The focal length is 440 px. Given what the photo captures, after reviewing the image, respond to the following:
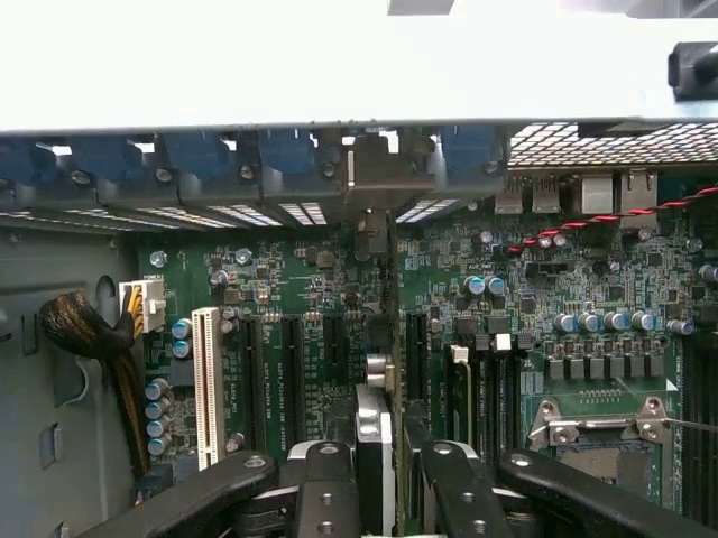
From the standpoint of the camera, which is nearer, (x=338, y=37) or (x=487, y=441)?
(x=338, y=37)

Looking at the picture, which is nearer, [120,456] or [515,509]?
[515,509]

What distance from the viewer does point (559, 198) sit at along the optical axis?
0.208 meters

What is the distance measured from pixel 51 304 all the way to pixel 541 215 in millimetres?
216

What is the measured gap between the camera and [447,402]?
0.225 metres

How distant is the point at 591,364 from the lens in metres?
0.222

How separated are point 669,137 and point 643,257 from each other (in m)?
0.099

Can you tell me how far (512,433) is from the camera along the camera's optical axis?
0.224 meters

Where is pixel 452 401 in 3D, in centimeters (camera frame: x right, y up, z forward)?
(4.7, -6.3, 21.9)

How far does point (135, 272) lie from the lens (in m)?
0.221

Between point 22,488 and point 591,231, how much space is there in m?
0.262

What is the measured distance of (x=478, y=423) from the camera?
22.3 cm

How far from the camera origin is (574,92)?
71mm

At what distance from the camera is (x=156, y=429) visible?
0.214m

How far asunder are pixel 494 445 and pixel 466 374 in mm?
49

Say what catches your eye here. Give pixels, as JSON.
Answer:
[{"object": "gpu", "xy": [375, 433]}]

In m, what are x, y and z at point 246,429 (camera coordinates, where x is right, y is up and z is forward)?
(-0.056, -0.078, 0.222)

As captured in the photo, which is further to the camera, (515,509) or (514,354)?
(514,354)
